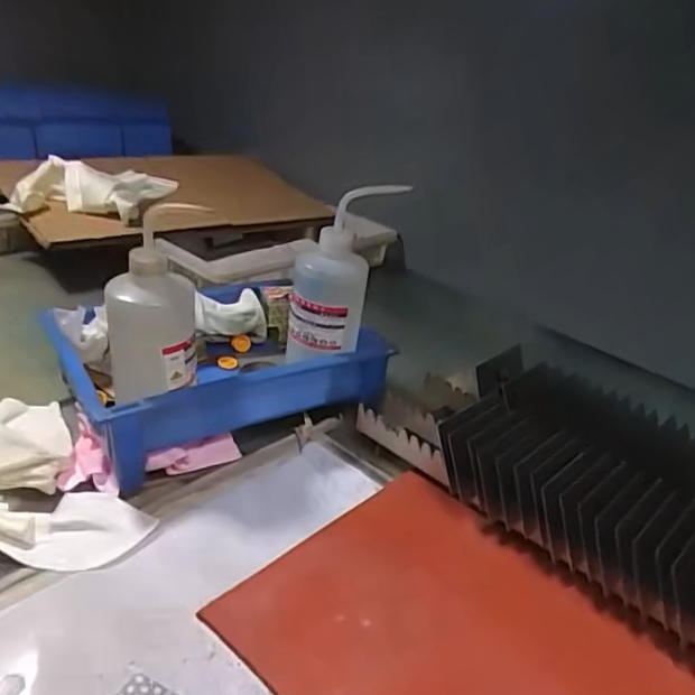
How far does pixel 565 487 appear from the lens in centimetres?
47.8

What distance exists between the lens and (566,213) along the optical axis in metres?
0.717

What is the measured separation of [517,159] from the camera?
0.579 meters

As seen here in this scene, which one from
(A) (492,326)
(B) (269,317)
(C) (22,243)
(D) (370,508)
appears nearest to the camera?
(D) (370,508)

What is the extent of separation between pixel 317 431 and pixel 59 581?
280 millimetres

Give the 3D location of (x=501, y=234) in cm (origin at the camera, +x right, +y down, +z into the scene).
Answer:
(16.9, -12.4, 69.9)

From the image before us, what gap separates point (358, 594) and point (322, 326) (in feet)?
0.855

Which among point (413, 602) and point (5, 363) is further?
point (5, 363)

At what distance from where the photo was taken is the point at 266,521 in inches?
21.37

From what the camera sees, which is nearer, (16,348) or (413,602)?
(413,602)

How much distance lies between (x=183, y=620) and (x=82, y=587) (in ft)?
0.267

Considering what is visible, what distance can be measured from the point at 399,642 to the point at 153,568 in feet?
0.624

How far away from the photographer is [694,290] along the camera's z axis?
912 millimetres

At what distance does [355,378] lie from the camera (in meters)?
0.647

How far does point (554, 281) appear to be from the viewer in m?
0.818

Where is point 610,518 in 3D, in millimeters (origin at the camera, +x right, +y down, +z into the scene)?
(186, 121, 451)

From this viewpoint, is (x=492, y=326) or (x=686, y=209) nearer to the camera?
(x=686, y=209)

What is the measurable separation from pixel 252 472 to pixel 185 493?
0.213ft

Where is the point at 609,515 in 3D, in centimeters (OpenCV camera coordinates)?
(18.5, 11.9, 45.1)

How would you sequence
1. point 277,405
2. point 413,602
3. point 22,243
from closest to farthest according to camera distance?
point 413,602 < point 277,405 < point 22,243

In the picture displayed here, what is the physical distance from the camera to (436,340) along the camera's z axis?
892 millimetres

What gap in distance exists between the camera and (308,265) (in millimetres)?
620

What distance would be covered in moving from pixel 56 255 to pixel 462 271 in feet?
2.038
